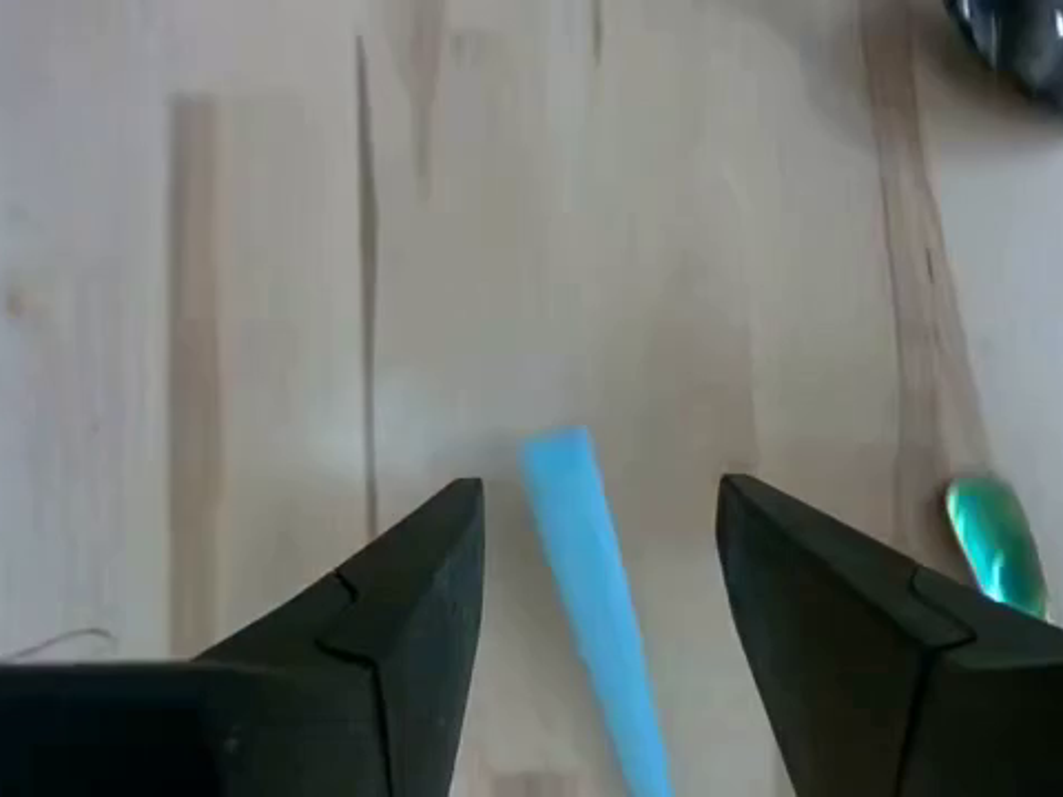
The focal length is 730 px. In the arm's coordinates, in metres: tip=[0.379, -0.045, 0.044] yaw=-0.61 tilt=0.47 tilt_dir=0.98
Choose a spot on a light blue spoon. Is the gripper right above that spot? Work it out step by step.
Light blue spoon: pixel (594, 596)
Spot straight below the gripper: (596, 507)
Offset right in the image ≈ -0.001 m
Offset up in the image ≈ -0.020 m
Image right, in the arm's axes = (cos(yaw), sin(yaw)) = (cos(-0.61), sin(-0.61)) = (0.820, -0.573)
Image up, in the arm's axes = (-sin(yaw), cos(yaw)) = (0.573, 0.820)
Move = offset right · image right + offset up · image up = -0.001 · (0.820, -0.573) + (-0.020) · (0.573, 0.820) = (-0.012, -0.016) m
Goal = tip + move = (0.379, -0.045) + (-0.012, -0.016) = (0.367, -0.061) m
Distance to move = √((-0.012)² + (-0.016)²) = 0.02000 m
Lined up (within 0.02 m)? 0.02000 ≥ 0.02, so no
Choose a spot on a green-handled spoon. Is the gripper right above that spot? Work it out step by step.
Green-handled spoon: pixel (995, 545)
Spot straight below the gripper: (596, 507)
Offset right in the image ≈ 0.088 m
Offset up in the image ≈ -0.009 m
Image right, in the arm's axes = (cos(yaw), sin(yaw)) = (cos(-0.61), sin(-0.61)) = (0.820, -0.573)
Image up, in the arm's axes = (-sin(yaw), cos(yaw)) = (0.573, 0.820)
Move = offset right · image right + offset up · image up = 0.088 · (0.820, -0.573) + (-0.009) · (0.573, 0.820) = (0.067, -0.058) m
Goal = tip + move = (0.379, -0.045) + (0.067, -0.058) = (0.446, -0.103) m
Distance to move = √(0.067² + (-0.058)²) = 0.089 m
Lined up (within 0.02 m)? 0.089 ≥ 0.02, so no
